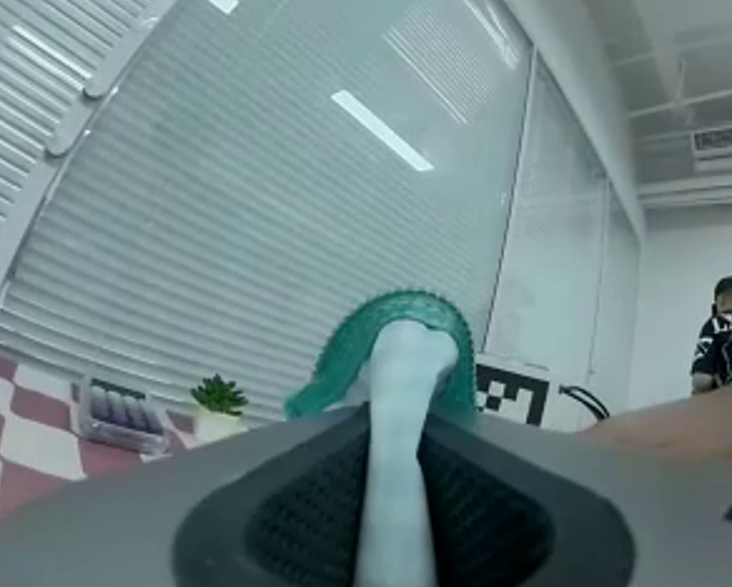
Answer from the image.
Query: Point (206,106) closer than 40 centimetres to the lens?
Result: no
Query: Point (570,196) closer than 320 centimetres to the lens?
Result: yes
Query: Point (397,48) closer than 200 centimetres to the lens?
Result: yes
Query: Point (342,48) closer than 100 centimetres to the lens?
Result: yes
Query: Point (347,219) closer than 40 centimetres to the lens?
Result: no
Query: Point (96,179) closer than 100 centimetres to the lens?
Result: yes
